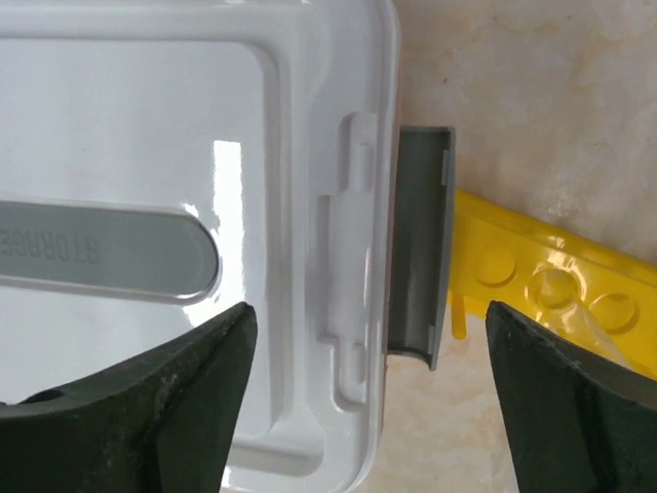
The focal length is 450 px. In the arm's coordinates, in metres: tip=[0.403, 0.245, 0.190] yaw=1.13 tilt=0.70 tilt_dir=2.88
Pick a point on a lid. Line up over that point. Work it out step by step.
Lid: pixel (172, 127)
Spot straight below the gripper: (377, 298)
Error right in the image ≈ -0.072 m
Error up in the image ≈ 0.061 m
Image right, in the arm's axes = (cos(yaw), sin(yaw)) = (cos(1.13), sin(1.13)) = (0.427, 0.904)
Image up, in the arm's axes = (-sin(yaw), cos(yaw)) = (-0.904, 0.427)
Move = error right × image right + error up × image up = -0.072 × (0.427, 0.904) + 0.061 × (-0.904, 0.427) = (-0.086, -0.039) m
Goal = tip + move = (0.403, 0.245) + (-0.086, -0.039) = (0.317, 0.206) m
Distance to move = √((-0.086)² + (-0.039)²) = 0.094 m
Lined up already (within 0.02 m)? 0.094 ≥ 0.02, so no
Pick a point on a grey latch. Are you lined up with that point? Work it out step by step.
Grey latch: pixel (426, 144)
Spot straight below the gripper: (377, 298)
Error right in the image ≈ 0.015 m
Error up in the image ≈ 0.057 m
Image right, in the arm's axes = (cos(yaw), sin(yaw)) = (cos(1.13), sin(1.13)) = (0.427, 0.904)
Image up, in the arm's axes = (-sin(yaw), cos(yaw)) = (-0.904, 0.427)
Move = error right × image right + error up × image up = 0.015 × (0.427, 0.904) + 0.057 × (-0.904, 0.427) = (-0.045, 0.038) m
Goal = tip + move = (0.403, 0.245) + (-0.045, 0.038) = (0.358, 0.283) m
Distance to move = √((-0.045)² + 0.038²) = 0.059 m
Lined up (within 0.02 m)? 0.059 ≥ 0.02, so no
